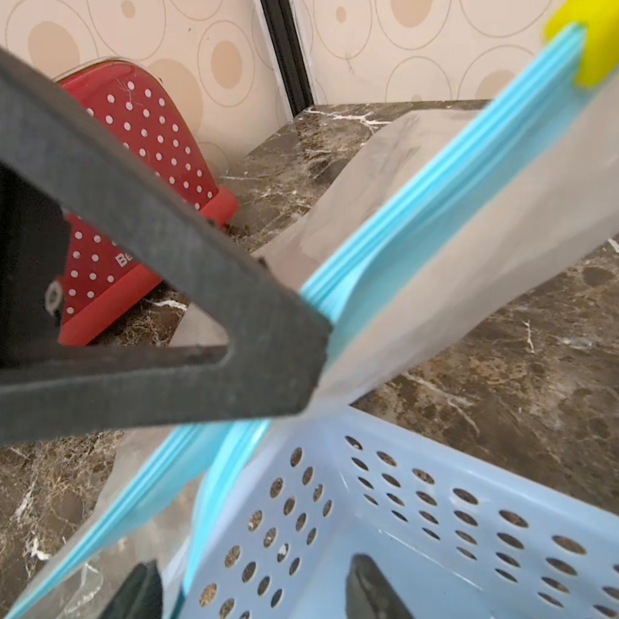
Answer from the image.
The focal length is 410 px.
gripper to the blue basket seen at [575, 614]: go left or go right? Right
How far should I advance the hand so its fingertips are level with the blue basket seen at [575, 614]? Approx. 2.9 cm
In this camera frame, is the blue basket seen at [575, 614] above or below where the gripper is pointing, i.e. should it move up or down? Down
